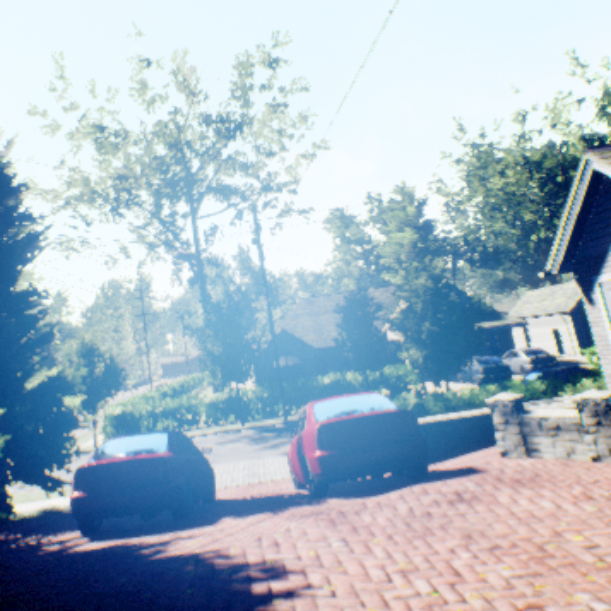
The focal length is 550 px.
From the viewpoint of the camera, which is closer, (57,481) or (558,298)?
(57,481)

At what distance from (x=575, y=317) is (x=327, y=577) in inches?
1792

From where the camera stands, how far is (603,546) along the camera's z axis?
5.69 metres

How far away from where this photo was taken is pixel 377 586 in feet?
17.8

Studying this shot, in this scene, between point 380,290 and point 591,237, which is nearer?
point 591,237

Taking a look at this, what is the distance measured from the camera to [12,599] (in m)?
6.25

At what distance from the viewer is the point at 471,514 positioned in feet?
23.1

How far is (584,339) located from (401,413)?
4172 centimetres

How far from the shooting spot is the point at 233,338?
30279 millimetres

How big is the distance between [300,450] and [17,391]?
1027 centimetres

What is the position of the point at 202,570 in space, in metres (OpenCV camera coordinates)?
(-1.15, 2.81, 6.24)

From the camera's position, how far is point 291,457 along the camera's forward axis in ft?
39.4

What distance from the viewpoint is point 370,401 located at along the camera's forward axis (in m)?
10.1

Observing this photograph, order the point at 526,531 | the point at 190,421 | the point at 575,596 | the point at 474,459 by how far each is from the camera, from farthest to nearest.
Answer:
the point at 190,421
the point at 474,459
the point at 526,531
the point at 575,596

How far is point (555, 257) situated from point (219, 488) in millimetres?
11605

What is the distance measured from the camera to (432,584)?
5327 millimetres

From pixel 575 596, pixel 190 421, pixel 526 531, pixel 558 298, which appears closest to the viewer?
pixel 575 596

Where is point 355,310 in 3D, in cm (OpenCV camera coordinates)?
(258, 8, 3151)

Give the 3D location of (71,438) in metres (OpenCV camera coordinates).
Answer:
(-7.37, 4.08, 16.97)

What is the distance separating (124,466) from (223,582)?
165 inches

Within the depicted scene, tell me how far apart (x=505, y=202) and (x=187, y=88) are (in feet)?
73.8

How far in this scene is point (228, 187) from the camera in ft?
106
